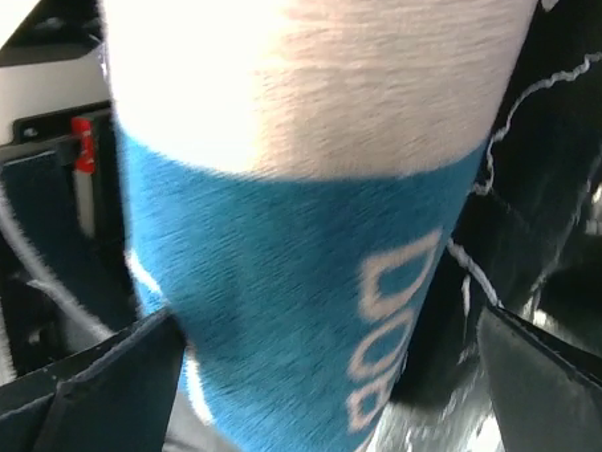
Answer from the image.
farther target (the point at [336, 110], the point at [421, 264]):
the point at [421, 264]
camera range to the point at [529, 353]:
10.7 centimetres
the point at [383, 304] / the point at [336, 110] distance:
5.3 centimetres
viewer distance to the point at [167, 104]:
10.2 centimetres
the point at [381, 53] distance to camera:
9.1 centimetres
the point at [383, 304] distance from viewpoint:
12.8 centimetres
spatial distance the point at [167, 104] to the point at [529, 353]:
9.0 centimetres
